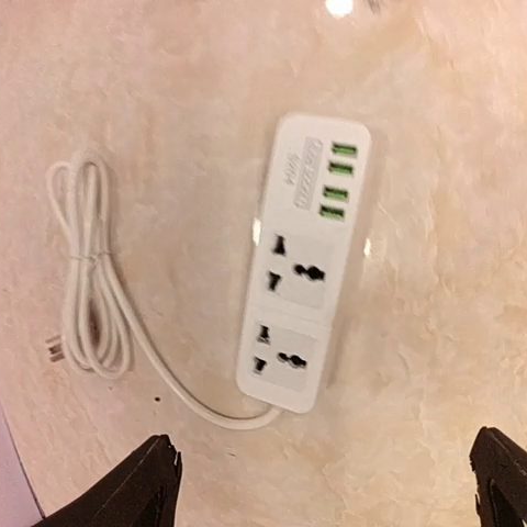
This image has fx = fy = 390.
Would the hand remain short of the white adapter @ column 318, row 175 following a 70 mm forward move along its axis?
yes
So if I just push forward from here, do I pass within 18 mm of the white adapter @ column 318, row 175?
no
